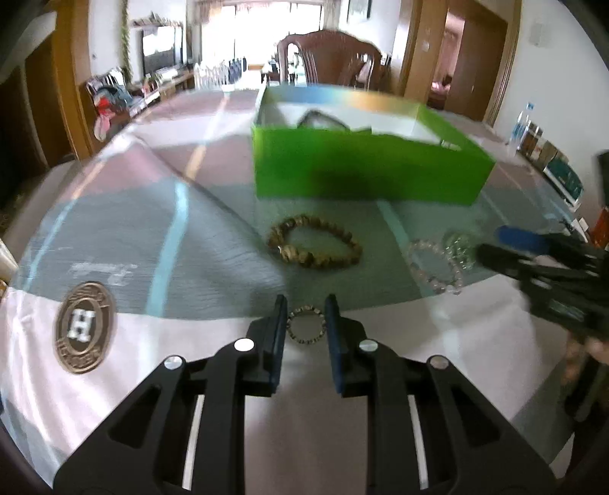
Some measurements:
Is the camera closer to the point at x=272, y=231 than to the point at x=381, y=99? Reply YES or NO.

YES.

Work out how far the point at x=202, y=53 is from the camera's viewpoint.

3695 mm.

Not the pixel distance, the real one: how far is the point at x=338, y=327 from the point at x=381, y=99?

380 mm.

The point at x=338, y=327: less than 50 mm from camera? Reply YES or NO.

NO.

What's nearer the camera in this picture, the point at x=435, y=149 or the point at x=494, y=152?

The point at x=435, y=149.

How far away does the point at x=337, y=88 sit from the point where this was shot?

311 mm.

